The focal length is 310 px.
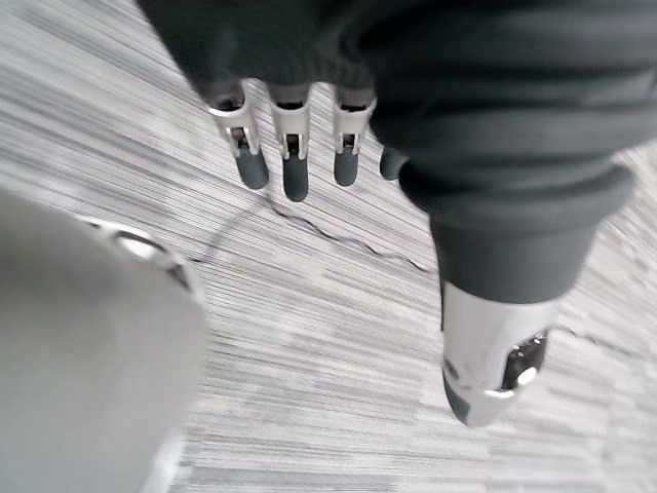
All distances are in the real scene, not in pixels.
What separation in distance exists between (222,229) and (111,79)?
0.917ft

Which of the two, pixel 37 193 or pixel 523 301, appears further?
pixel 37 193

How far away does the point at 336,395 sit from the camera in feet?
2.167

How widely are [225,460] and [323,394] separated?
0.685ft

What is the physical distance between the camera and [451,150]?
1.99 inches

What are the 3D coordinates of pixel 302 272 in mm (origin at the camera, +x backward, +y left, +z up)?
(-630, 71, -35)

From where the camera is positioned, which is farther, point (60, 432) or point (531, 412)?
point (531, 412)

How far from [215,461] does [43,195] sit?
0.502 metres

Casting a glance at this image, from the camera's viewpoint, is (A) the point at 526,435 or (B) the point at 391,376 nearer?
(B) the point at 391,376

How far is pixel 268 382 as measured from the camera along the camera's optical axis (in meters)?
0.593

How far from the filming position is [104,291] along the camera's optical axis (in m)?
0.124

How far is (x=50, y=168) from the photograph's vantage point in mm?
449

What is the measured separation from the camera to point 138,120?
49.9 centimetres

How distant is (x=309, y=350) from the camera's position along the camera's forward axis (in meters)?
0.633

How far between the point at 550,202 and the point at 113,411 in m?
0.142

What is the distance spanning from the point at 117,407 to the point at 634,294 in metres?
1.818

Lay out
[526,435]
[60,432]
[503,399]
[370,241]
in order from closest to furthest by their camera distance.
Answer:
[60,432]
[503,399]
[370,241]
[526,435]

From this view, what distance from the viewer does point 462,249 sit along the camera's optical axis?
0.209 ft

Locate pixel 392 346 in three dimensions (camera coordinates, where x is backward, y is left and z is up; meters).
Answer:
(-0.732, -0.130, -0.215)

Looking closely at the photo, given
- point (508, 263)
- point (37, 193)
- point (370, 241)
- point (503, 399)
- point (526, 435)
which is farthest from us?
point (526, 435)

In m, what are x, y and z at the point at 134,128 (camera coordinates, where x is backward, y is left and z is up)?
(-0.497, 0.323, 0.201)

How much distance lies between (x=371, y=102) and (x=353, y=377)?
636 millimetres

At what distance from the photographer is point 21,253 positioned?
0.353 ft
